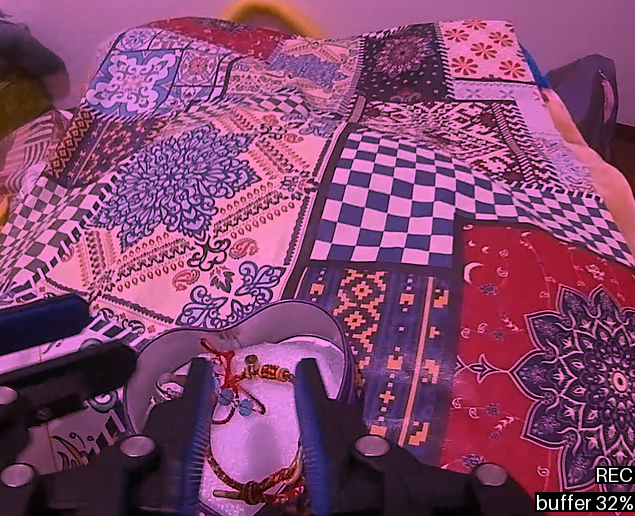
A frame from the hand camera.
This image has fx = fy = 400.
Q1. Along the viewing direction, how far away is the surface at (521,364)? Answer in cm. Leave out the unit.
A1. 16.5

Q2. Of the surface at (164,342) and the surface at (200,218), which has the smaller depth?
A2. surface at (164,342)

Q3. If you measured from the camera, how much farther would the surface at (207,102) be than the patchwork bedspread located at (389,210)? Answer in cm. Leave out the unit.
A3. 22.5

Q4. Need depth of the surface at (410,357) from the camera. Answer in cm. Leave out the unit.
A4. 18.0

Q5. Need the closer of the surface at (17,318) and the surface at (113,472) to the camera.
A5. surface at (113,472)

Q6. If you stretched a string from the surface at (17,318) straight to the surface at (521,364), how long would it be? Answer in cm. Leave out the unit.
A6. 21.4

